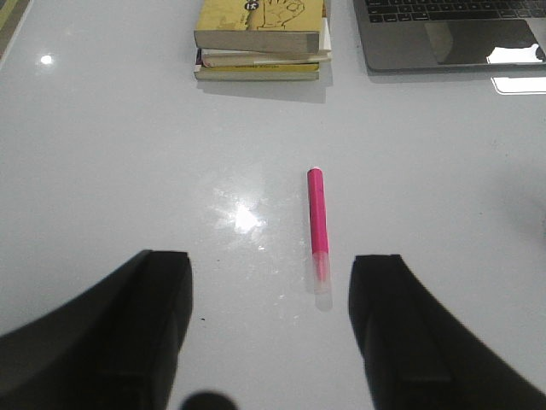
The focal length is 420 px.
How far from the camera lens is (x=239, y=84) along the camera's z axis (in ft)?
1.713

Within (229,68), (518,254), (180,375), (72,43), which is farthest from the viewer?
(72,43)

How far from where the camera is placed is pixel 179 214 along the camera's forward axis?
41.8cm

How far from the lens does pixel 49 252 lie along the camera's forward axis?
1.307ft

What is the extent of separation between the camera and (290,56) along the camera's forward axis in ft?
1.654

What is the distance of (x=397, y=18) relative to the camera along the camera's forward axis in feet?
1.875

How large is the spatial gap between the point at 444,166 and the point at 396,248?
0.113 meters

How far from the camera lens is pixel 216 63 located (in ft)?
1.675

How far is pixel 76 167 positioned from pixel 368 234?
0.315 meters

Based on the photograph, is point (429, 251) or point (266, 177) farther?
point (266, 177)

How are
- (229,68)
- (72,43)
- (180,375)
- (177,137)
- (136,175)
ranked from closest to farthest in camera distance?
(180,375)
(136,175)
(177,137)
(229,68)
(72,43)

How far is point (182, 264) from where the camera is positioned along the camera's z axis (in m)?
0.108

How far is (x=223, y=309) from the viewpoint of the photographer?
0.364 m

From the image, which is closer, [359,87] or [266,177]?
[266,177]

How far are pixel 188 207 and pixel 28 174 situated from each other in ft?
0.588

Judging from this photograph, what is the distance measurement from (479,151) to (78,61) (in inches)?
19.68

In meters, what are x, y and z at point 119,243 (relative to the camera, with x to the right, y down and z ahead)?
(-0.148, 0.054, 0.402)

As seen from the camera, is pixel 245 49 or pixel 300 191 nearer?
pixel 300 191

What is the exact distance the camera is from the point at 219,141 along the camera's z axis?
1.545 feet

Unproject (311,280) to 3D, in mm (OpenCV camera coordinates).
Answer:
(34, 85, 378)

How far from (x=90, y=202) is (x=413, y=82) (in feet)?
1.299

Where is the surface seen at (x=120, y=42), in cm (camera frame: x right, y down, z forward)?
(-20.7, -19.4, 57.1)

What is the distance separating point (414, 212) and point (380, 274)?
332 mm
